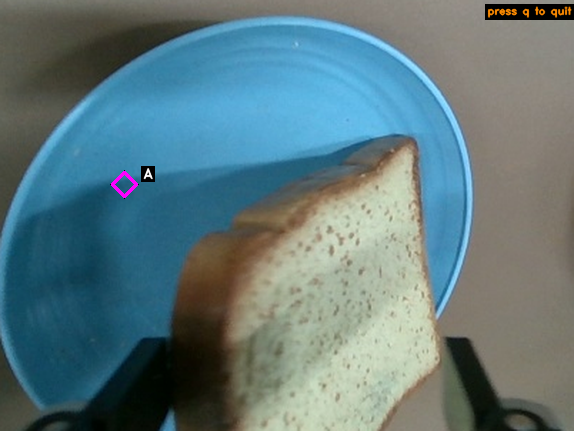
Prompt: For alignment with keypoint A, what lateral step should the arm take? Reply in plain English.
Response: To line the gripper up with keypoint A, it needs to move 0.071 metres left.

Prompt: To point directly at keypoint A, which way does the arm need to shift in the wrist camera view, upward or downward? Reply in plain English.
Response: To point right at keypoint A, the image-frame shift for the gripper is up.

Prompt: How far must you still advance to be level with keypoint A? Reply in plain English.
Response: Along the tool axis, keypoint A sits beyond the tool tip by 0.045 metres.

